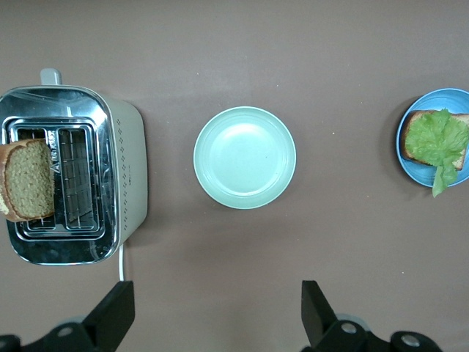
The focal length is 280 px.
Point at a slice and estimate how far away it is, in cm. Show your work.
Location: (26, 179)
Endpoints: (25, 139), (27, 220)
Apparent span = √((27 - 25)² + (220 - 139)²) = 81 px
True span ≈ 10.4 cm
Distance = focal length · true span / apparent span = 280 · 10.4 / 81 = 36.0 cm
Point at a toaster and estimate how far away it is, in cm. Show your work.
Location: (91, 131)
Endpoints: (69, 85), (81, 263)
Apparent span = √((81 - 69)² + (263 - 85)²) = 178 px
True span ≈ 24.5 cm
Distance = focal length · true span / apparent span = 280 · 24.5 / 178 = 38.5 cm
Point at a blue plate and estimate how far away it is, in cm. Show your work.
Location: (245, 153)
Endpoints: (193, 157), (295, 157)
Apparent span = 295 - 193 = 102 px
True span ≈ 19.9 cm
Distance = focal length · true span / apparent span = 280 · 19.9 / 102 = 54.6 cm
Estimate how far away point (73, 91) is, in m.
0.368
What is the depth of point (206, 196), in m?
0.583
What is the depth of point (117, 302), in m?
0.130
